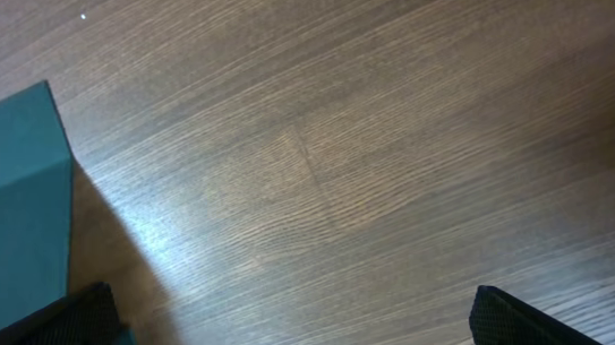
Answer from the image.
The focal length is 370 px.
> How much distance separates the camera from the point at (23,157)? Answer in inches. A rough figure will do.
13 in
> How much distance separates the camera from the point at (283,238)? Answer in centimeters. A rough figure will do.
32 cm
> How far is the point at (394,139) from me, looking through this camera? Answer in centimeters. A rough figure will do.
30 cm
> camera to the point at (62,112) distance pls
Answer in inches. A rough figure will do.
13 in
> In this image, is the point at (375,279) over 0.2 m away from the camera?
Yes
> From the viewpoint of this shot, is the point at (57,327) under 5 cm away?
No
